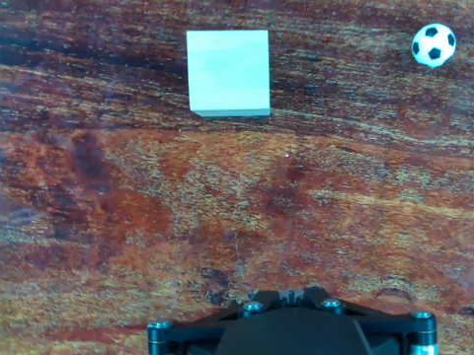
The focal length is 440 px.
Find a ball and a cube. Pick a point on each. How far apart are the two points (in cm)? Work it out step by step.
Ball: at (434, 38), depth ~ 37.2 cm
Cube: at (228, 53), depth ~ 33.9 cm
Gap in the image plane ~ 16.8 cm
Depth gap = 37.2 - 33.9 = 3.3 cm
Straight-line distance = sqrt(gap in the image plane**2 + depth gap**2) = sqrt(16.8**2 + 3.3**2) = 17.1 cm
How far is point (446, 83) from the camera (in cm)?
41.0
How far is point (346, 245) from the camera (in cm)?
41.5
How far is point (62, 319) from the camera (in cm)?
40.6
